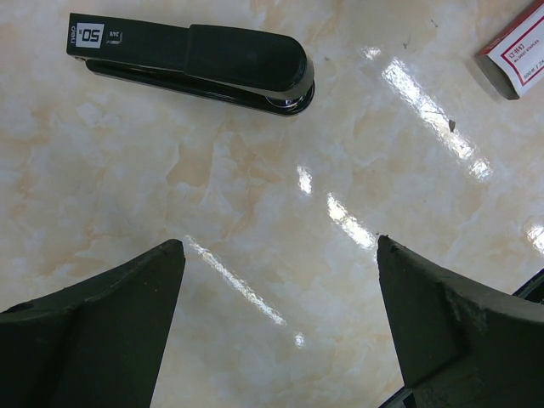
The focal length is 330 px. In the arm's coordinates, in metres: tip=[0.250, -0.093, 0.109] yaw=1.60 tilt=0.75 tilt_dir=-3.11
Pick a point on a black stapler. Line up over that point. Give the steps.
Black stapler: at (257, 70)
Going straight down, the gripper lands at: (281, 214)
Offset right in the image: about -0.011 m
Offset up in the image: about 0.083 m
Image right, in the arm's axes = (cos(yaw), sin(yaw)) = (cos(1.60), sin(1.60)) = (-0.029, 1.000)
Image up, in the arm's axes = (-sin(yaw), cos(yaw)) = (-1.000, -0.029)
Move = offset right * image right + offset up * image up = -0.011 * (-0.029, 1.000) + 0.083 * (-1.000, -0.029) = (-0.083, -0.013) m
New position = tip + move = (0.250, -0.093) + (-0.083, -0.013) = (0.167, -0.106) m
Distance to move = sqrt((-0.083)^2 + (-0.013)^2) = 0.084 m
Lined up to begin with (within 0.02 m)? 0.084 >= 0.02, so no
